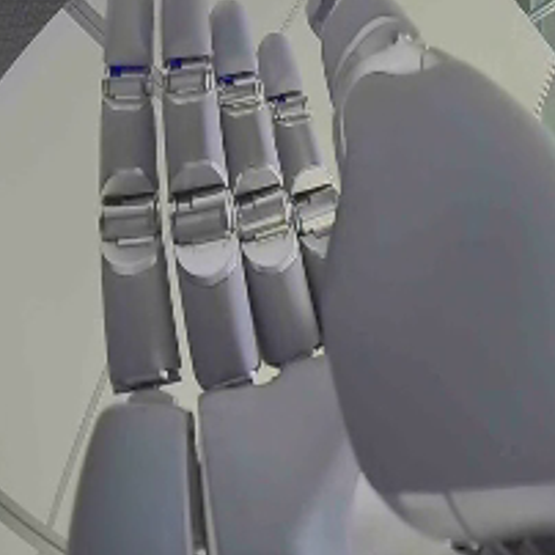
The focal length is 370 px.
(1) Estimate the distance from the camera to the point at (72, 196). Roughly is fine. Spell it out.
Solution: one thousand one hundred four millimetres
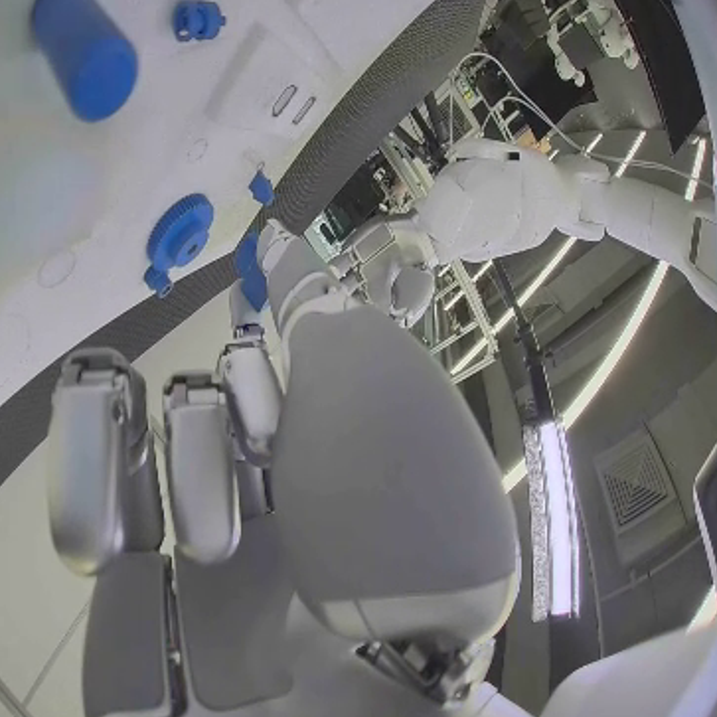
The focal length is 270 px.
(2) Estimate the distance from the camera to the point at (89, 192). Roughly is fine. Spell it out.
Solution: seventy-five millimetres
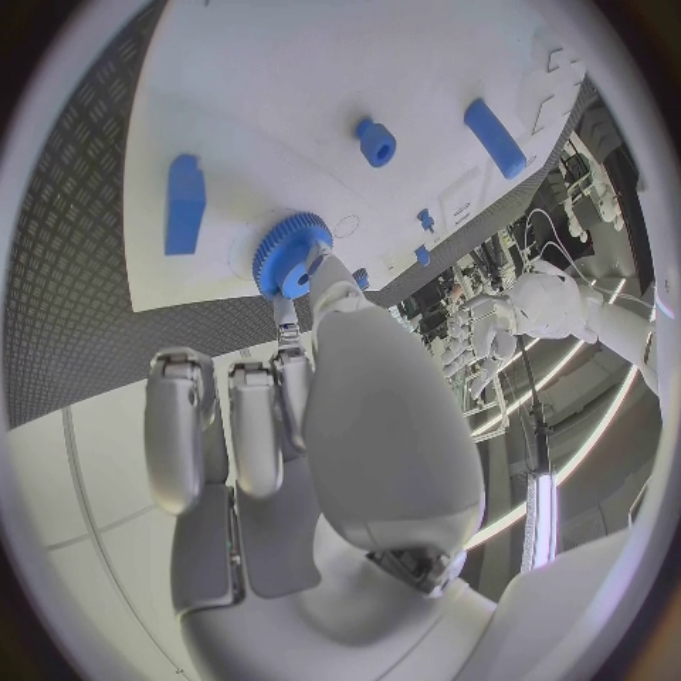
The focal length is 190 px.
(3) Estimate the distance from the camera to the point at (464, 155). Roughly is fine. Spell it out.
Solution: one hundred twelve millimetres
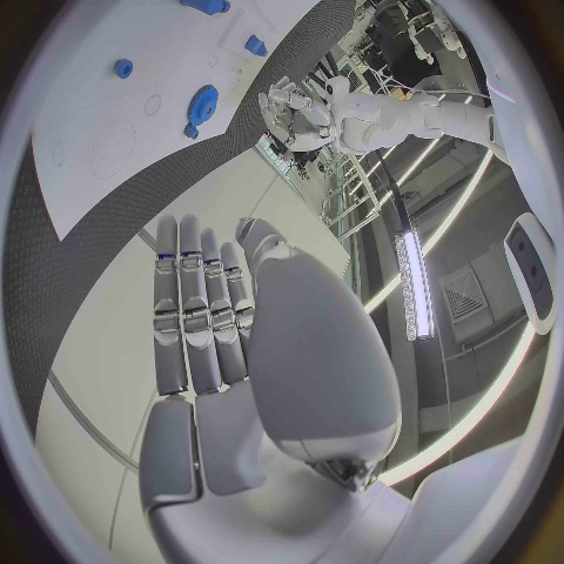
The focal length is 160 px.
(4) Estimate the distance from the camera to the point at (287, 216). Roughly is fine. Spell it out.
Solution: one thousand three hundred seven millimetres
